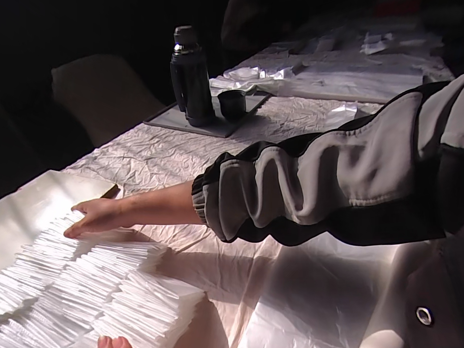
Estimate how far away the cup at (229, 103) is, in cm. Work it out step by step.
Endpoints: (231, 89), (231, 121)
Physical size ≈ 10.4 cm
Size in pixels = 121 − 89 = 32 px
Focal length ≈ 240 px
Distance from the camera = focal length × physical size ÷ size in pixels = 240 × 10.4 ÷ 32 = 78.0 cm
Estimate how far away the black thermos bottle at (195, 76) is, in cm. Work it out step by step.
Endpoints: (182, 26), (198, 126)
Physical size ≈ 30.8 cm
Size in pixels = √((198 − 182)² + (126 − 26)²) = 101 px
Distance from the camera = focal length × physical size ÷ size in pixels = 240 × 30.8 ÷ 101 = 73.2 cm
